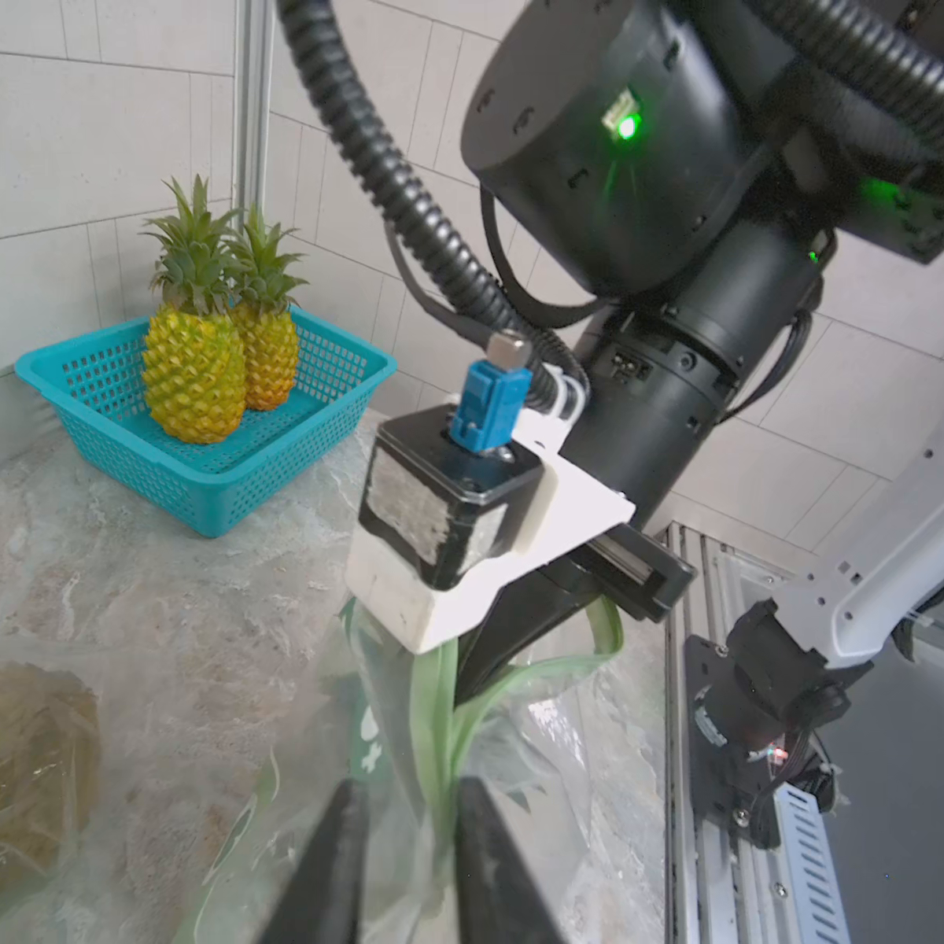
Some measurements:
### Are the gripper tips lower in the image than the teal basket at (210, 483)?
Yes

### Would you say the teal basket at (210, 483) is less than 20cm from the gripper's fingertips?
No

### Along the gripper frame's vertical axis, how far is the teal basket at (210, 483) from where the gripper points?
Down: 10.6cm

